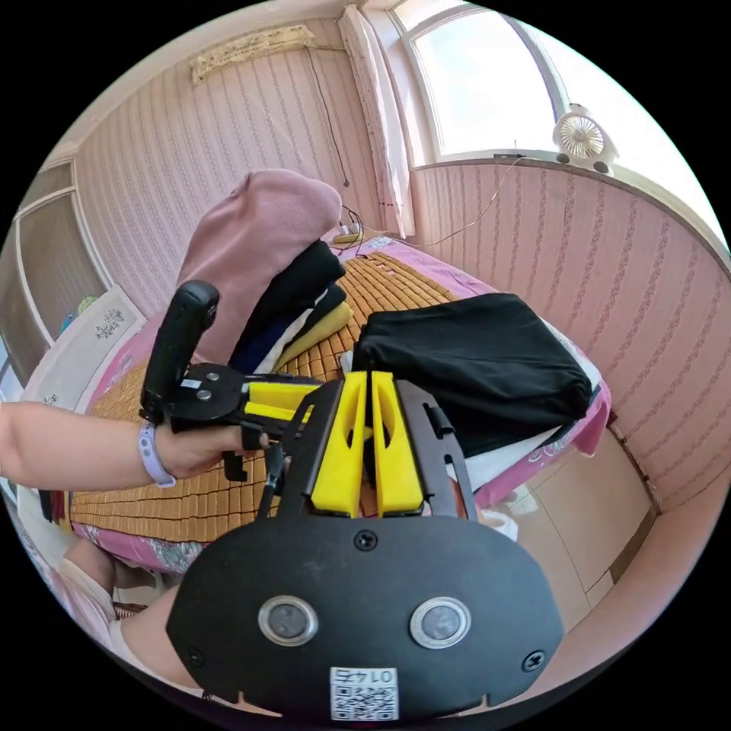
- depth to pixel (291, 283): 0.286 meters
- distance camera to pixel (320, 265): 0.291 meters
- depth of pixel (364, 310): 0.559 meters
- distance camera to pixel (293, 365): 0.422 meters
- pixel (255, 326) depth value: 0.305 meters
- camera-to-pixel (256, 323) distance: 0.301 meters
